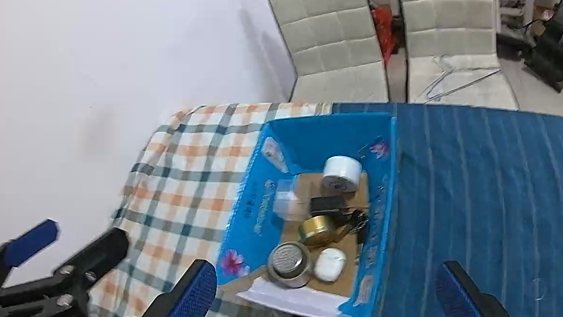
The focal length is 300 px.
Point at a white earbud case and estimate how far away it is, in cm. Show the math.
Location: (330, 265)
Opposite edges: (320, 280), (338, 249)
Size in the image = sqrt((338 - 320)^2 + (280 - 249)^2) = 36 px
True size: about 6.1 cm
Depth = focal length * true size / size in the image = 300 * 6.1 / 36 = 50.8 cm
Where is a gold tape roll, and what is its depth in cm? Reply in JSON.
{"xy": [320, 230], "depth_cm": 48.3}
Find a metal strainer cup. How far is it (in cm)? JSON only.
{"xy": [290, 264], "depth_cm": 45.6}
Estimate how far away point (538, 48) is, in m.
1.273
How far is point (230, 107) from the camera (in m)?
0.806
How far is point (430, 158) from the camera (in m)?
0.543
